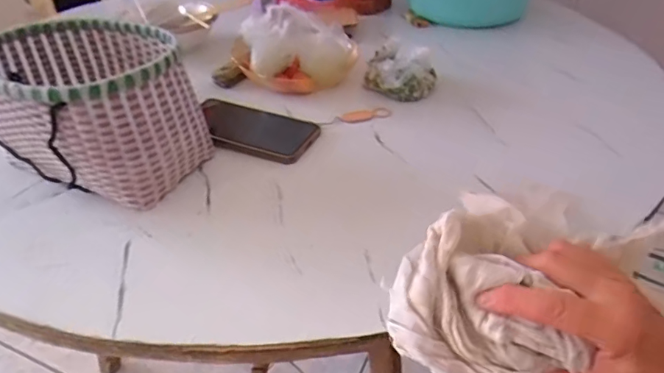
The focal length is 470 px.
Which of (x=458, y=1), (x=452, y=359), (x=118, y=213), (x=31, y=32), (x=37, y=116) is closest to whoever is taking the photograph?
(x=452, y=359)

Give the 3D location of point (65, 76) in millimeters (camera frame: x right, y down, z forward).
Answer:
(-314, -131, 571)

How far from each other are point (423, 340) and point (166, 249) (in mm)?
237

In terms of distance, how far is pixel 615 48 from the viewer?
76.4cm

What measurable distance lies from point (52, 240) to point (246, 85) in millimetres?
312

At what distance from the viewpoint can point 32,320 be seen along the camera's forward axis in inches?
14.47

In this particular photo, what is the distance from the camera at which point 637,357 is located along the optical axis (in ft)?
0.92

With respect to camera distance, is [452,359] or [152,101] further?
[152,101]

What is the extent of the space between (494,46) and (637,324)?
2.011 feet

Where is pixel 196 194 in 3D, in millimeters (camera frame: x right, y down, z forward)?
(-134, 8, 480)

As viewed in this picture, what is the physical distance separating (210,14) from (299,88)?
29.7cm

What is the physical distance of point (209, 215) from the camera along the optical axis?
45.3cm

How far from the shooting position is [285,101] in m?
0.63

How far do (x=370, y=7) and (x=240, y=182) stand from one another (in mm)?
582

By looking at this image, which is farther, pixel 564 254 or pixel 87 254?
pixel 87 254

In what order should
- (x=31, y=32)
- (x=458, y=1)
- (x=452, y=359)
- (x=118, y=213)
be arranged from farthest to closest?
(x=458, y=1)
(x=31, y=32)
(x=118, y=213)
(x=452, y=359)

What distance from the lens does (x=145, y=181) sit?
0.45m

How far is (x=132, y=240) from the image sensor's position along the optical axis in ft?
1.40

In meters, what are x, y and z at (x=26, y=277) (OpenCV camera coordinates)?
(-0.248, 0.074, 0.402)

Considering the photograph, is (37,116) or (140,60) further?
(140,60)

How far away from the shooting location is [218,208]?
45.9cm

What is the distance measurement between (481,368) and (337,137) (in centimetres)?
31.5

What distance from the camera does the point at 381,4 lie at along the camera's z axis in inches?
36.26
